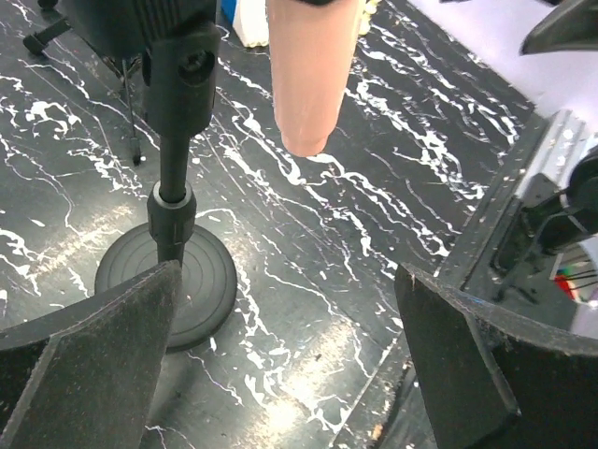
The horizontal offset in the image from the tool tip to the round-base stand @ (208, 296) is 6.5 centimetres to the left.
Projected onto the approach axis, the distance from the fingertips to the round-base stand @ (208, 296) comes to 6.2 centimetres.
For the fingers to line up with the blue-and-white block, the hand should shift 5.2 centimetres to the left.
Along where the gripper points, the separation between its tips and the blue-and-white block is 38.5 centimetres.
